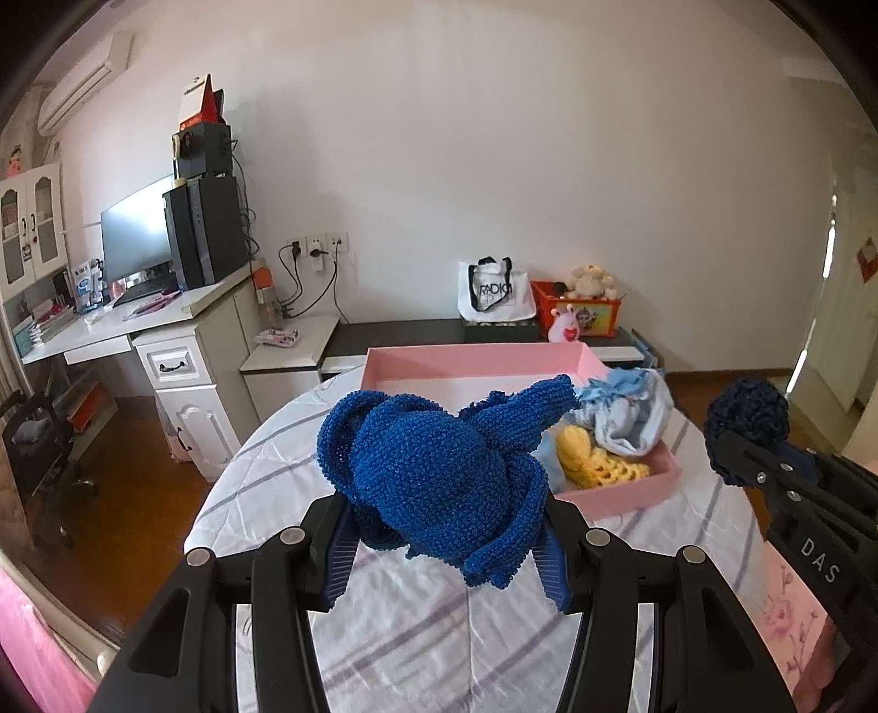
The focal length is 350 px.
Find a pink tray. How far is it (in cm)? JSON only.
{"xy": [452, 374], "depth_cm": 49.1}
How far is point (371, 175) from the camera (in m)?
1.165
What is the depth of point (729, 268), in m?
1.429
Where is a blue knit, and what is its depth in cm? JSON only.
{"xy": [431, 481], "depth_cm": 7.9}
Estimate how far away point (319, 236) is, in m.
1.282
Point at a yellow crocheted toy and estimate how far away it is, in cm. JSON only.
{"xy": [586, 464], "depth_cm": 29.7}
